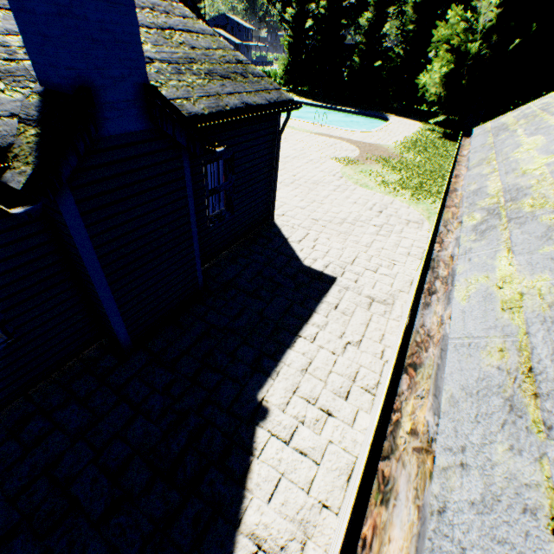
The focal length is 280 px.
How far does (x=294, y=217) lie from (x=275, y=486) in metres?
7.69

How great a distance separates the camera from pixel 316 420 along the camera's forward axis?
4406 mm

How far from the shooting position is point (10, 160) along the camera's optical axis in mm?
2869

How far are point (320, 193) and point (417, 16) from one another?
32.1 metres

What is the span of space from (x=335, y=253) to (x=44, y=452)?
7.24m

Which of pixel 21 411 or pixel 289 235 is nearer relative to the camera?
pixel 21 411

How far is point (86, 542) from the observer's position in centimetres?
315

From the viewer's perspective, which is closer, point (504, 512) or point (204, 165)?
point (504, 512)

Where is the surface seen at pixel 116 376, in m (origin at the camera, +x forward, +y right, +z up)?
(4.69, -2.72, -1.68)

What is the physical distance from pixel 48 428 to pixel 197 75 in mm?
6370

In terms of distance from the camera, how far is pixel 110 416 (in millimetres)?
4188

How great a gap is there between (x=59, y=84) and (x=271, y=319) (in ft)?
15.6

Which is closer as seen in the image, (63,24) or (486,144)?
(63,24)

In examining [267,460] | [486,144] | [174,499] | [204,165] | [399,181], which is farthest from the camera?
[399,181]

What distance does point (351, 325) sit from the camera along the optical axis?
601 cm

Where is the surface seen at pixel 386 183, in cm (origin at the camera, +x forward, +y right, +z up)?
(1295, 512, 435)

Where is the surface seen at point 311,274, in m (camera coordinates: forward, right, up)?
(7.26, 0.90, 0.06)

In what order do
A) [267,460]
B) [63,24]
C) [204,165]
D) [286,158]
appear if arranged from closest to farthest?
[63,24] < [267,460] < [204,165] < [286,158]

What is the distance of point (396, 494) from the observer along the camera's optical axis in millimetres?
1035

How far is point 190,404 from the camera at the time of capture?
14.5 feet

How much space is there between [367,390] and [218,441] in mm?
2609

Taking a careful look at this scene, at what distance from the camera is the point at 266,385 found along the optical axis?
188 inches

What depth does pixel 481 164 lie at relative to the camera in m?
3.59
